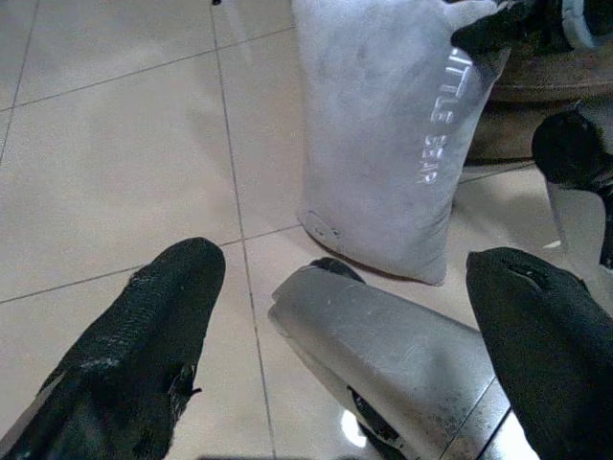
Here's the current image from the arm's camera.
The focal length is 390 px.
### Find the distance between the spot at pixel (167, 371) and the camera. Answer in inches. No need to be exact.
3 inches.

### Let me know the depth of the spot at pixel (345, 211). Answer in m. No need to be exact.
0.55 metres.

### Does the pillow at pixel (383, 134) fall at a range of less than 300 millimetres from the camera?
No.

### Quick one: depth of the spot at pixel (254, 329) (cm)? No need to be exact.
64 centimetres.

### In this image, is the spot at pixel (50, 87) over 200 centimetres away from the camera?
No.

